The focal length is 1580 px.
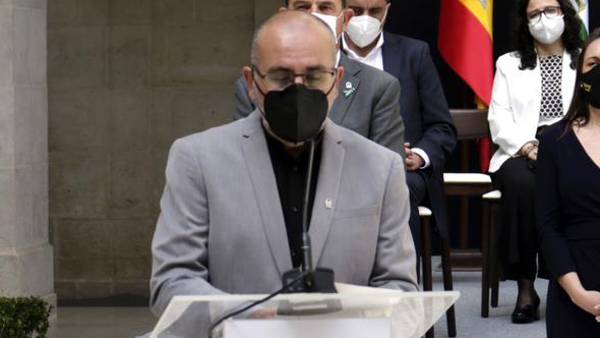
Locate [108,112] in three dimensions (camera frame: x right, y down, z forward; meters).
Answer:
(-1.39, -0.41, 11.47)

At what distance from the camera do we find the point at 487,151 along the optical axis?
8.06 metres

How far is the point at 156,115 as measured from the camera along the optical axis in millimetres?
11409

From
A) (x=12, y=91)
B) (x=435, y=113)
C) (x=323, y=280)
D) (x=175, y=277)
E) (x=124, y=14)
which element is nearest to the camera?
(x=323, y=280)

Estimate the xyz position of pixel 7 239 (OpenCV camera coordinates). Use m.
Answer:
(-1.52, 0.37, 8.26)

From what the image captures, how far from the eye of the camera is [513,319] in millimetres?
6544

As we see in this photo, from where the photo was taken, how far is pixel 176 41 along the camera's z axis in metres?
11.4

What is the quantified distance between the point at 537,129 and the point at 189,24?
5.01 m

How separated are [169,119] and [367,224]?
8.37 meters

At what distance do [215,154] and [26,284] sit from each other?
5.37 metres

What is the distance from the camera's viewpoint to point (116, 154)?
11463 mm

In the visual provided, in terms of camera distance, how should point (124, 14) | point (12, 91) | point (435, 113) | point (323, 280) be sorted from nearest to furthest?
point (323, 280) < point (435, 113) < point (12, 91) < point (124, 14)

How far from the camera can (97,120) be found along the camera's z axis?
452 inches

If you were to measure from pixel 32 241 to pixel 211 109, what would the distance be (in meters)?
3.10

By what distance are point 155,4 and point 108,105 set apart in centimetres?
81

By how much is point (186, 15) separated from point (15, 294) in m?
3.66

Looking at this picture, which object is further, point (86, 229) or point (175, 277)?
point (86, 229)

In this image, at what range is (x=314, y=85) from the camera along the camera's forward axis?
293 centimetres

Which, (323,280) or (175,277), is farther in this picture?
(175,277)

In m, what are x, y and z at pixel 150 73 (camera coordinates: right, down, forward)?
(-1.08, -0.69, 11.41)

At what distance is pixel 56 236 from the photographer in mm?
11561

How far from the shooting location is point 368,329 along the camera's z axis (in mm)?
2703
